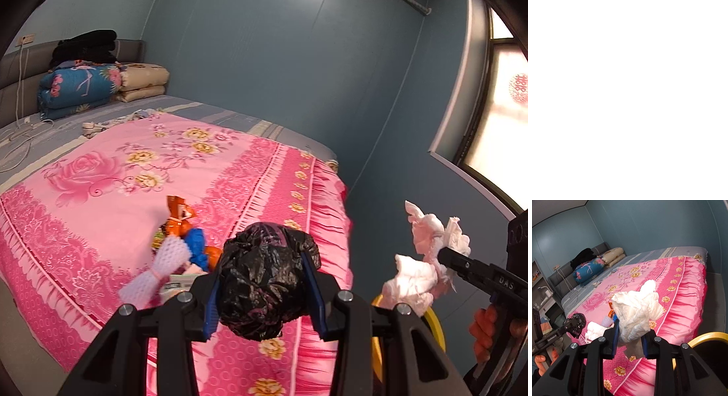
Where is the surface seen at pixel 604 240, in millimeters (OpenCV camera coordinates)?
(-734, -1655, 2225)

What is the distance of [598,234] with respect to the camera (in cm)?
211.8

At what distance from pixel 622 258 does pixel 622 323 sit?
7.175 ft

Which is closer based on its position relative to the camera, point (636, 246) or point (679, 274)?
point (679, 274)

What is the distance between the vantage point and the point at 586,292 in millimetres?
1223

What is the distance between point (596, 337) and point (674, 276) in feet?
2.151

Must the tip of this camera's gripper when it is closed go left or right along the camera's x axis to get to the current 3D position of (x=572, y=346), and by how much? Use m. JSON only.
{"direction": "left", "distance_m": 0.053}

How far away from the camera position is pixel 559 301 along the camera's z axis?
1.537 m

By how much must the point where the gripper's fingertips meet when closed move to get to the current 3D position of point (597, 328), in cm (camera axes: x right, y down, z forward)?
(-5.8, 1.8, 2.1)

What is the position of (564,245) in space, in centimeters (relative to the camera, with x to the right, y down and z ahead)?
(-158.5, -126.7, 156.6)

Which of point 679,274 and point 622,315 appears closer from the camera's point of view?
point 622,315

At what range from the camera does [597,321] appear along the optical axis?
0.600 meters

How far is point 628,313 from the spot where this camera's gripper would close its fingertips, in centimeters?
4.1

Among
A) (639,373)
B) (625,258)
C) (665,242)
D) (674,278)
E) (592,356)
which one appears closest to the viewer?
(592,356)

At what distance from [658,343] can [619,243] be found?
2426 millimetres

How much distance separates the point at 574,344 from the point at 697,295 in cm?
52.9

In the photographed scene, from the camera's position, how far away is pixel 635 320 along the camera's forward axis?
3.39 inches

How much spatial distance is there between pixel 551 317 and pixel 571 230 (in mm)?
2141

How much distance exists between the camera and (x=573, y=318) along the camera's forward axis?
22.4cm

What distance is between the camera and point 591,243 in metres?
2.054

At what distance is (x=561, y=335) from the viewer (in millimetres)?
163

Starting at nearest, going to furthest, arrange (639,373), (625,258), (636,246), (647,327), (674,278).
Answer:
(647,327) < (639,373) < (674,278) < (636,246) < (625,258)

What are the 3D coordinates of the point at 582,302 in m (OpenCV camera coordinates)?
(-0.576, 0.054, 1.019)

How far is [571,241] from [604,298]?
205.1 cm

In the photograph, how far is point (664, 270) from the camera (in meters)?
0.737

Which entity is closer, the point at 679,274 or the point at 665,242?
the point at 679,274

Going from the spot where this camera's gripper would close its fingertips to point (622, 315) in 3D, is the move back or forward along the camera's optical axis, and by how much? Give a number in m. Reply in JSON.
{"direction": "back", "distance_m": 0.031}
